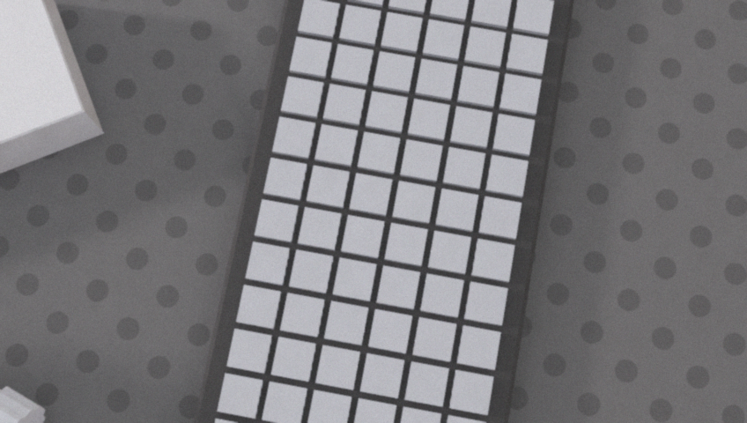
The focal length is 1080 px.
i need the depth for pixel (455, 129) 476 millimetres.
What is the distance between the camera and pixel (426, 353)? 456 millimetres.
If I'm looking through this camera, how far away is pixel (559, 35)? 489 millimetres.
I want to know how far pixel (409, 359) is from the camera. 458 millimetres.
